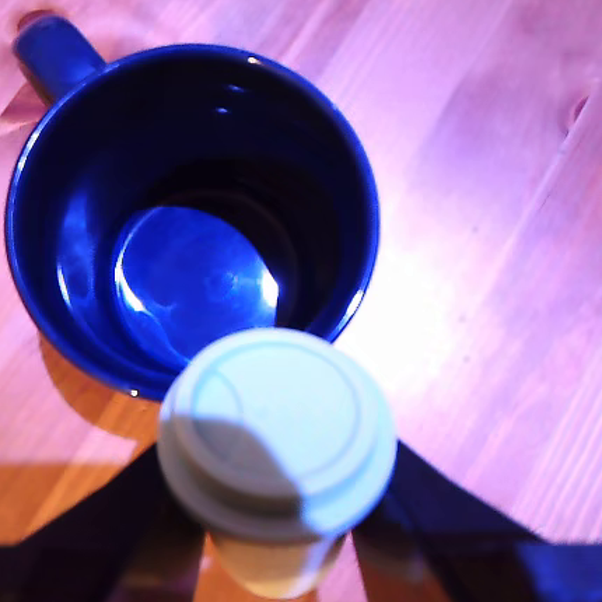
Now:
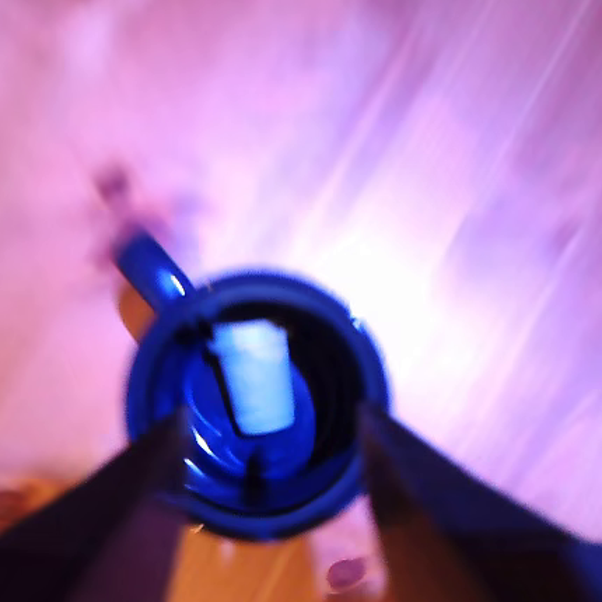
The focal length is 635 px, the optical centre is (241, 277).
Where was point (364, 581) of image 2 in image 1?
hidden
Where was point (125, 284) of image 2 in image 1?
hidden
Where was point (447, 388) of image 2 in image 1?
[430, 278]
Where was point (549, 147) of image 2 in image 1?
[558, 6]
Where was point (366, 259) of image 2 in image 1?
hidden
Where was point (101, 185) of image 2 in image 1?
[21, 20]
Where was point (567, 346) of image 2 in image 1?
[571, 234]
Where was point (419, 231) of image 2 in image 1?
[404, 95]
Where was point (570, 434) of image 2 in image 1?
[571, 336]
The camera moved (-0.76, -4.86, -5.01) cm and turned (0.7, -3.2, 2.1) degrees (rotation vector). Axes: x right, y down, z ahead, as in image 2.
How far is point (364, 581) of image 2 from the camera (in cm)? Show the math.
In image 1: hidden, so can't triangulate
Depth ≈ 26.9 cm
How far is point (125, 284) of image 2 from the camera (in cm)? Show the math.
In image 1: hidden, so can't triangulate
Depth ≈ 29.2 cm
